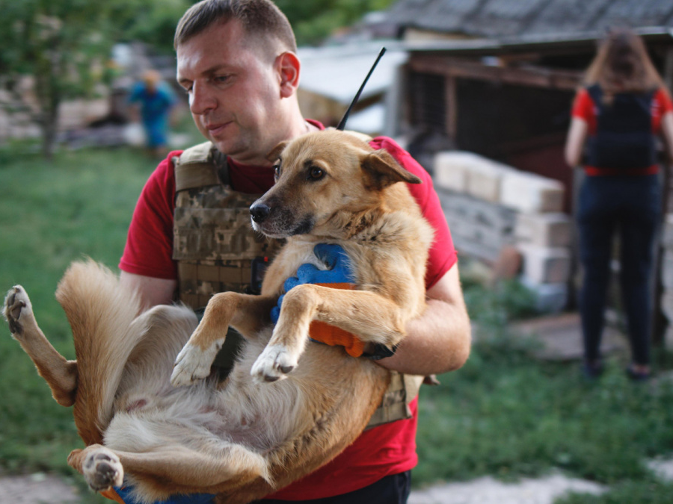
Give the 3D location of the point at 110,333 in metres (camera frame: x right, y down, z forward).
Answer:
(-0.74, 0.27, 1.98)

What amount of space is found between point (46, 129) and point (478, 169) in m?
8.97

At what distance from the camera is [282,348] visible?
1.69 metres

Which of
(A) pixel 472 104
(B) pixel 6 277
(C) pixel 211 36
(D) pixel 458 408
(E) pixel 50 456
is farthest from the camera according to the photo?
(A) pixel 472 104

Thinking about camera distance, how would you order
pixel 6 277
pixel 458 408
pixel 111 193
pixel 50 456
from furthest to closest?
pixel 111 193 > pixel 6 277 > pixel 458 408 > pixel 50 456

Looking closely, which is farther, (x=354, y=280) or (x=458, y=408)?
(x=458, y=408)

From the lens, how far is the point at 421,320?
2025mm

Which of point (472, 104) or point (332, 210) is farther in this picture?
point (472, 104)

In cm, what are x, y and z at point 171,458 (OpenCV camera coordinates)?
(-47, 59, 173)

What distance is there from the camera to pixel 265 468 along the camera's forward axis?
5.96 feet

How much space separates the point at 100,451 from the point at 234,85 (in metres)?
1.20

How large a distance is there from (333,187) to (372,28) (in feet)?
60.9

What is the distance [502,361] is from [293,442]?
4125mm

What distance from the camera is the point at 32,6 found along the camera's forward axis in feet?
33.6

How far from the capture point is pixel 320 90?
1097 cm

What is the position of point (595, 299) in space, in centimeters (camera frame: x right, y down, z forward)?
(211, 38, 520)

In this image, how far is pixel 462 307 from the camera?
224cm

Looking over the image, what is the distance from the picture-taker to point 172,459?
173cm

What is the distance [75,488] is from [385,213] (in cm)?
261

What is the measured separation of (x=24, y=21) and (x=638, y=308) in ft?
34.7

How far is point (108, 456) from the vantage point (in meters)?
1.62

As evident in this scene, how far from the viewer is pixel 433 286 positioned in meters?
2.22

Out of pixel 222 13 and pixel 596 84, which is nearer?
pixel 222 13
